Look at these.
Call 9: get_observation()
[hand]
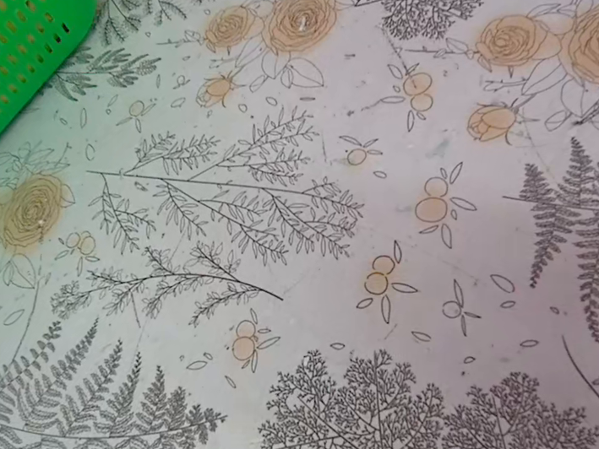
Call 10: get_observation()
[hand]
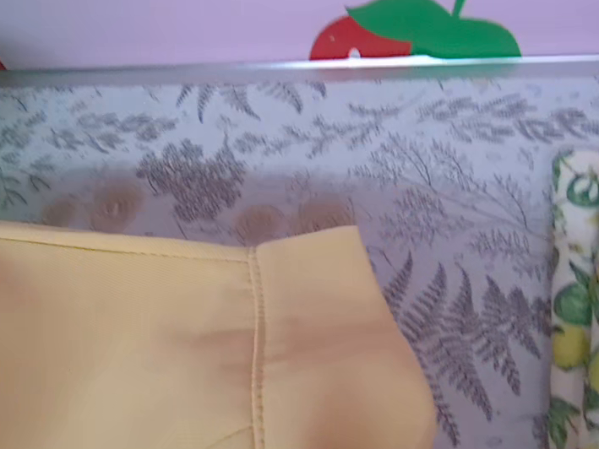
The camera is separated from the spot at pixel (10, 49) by 52 cm.
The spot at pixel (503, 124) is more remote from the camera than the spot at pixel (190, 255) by 18 cm.
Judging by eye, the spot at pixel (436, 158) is 36 cm from the camera.
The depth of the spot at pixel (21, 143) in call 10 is 45 cm.
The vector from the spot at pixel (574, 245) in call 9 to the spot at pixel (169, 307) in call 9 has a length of 17 cm.
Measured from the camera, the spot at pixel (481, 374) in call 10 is 27 cm away.
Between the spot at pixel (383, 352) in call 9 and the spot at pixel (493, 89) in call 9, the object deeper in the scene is the spot at pixel (493, 89) in call 9.
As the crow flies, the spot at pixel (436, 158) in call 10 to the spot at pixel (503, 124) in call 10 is 5 cm.
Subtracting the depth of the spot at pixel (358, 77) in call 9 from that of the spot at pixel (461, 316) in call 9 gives -7 cm.
